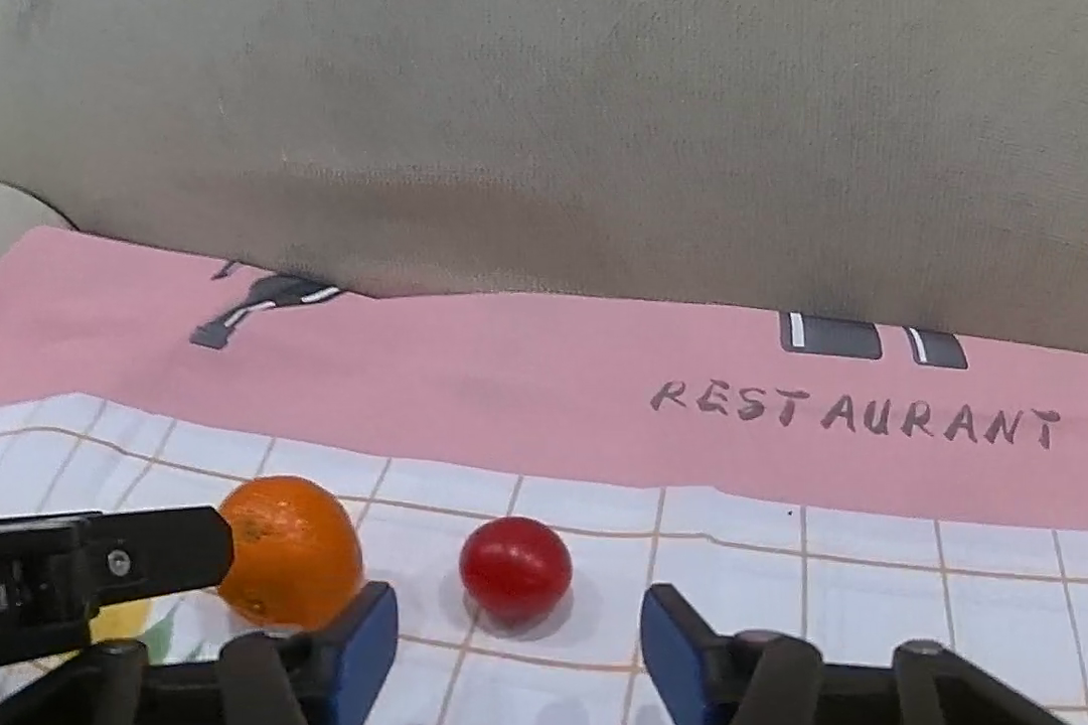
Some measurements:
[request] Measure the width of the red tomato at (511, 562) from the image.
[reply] 3.1 cm.
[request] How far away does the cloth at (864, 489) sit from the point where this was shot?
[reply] 23.9 cm.
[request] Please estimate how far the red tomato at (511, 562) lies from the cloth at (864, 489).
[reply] 12.5 cm.
